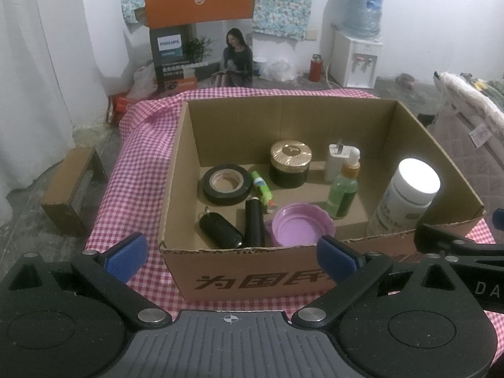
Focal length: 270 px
The gold-lidded jar seen at [290, 158] is roughly 49 mm across.
In this photo, of the white-lidded jar seen at [412, 188] and the cardboard box seen at [238, 130], the more distant one is the cardboard box.
Relative to the camera, the gold-lidded jar seen at [290, 158] sits at a depth of 335 mm.
Measured in 3D, the distance from the cardboard box seen at [238, 130] to the white-lidded jar seen at [412, 188] is 225 mm.
